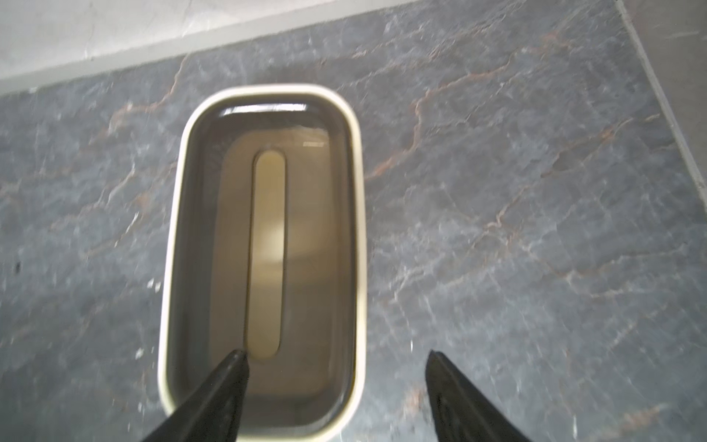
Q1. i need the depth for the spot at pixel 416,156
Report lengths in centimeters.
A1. 22.5 centimeters

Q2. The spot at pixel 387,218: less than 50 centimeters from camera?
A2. Yes

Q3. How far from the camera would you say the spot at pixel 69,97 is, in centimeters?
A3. 25.1 centimeters

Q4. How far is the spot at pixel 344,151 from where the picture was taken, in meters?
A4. 0.161 meters

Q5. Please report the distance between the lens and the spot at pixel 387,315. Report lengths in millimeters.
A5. 204 millimeters

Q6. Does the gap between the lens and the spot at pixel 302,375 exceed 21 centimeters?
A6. No

